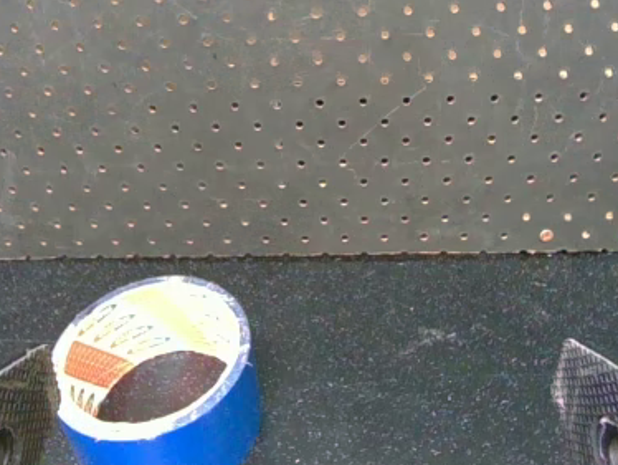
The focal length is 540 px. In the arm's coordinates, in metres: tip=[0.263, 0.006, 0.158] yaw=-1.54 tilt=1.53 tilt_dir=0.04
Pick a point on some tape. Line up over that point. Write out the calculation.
Tape: pixel (159, 376)
Spot straight below the gripper: below the image
Gap right in the image ≈ -0.088 m
Gap up in the image ≈ 0.123 m
Image right, in the arm's axes = (cos(yaw), sin(yaw)) = (cos(-1.54), sin(-1.54)) = (0.031, -1.000)
Image up, in the arm's axes = (-sin(yaw), cos(yaw)) = (1.000, 0.031)
Move = gap right × image right + gap up × image up = -0.088 × (0.031, -1.000) + 0.123 × (1.000, 0.031) = (0.120, 0.092) m
Goal = tip + move = (0.263, 0.006) + (0.120, 0.092) = (0.383, 0.098) m
Length of the move = √(0.120² + 0.092²) = 0.151 m
Lined up before moving (within 0.02 m)? 0.151 ≥ 0.02, so no
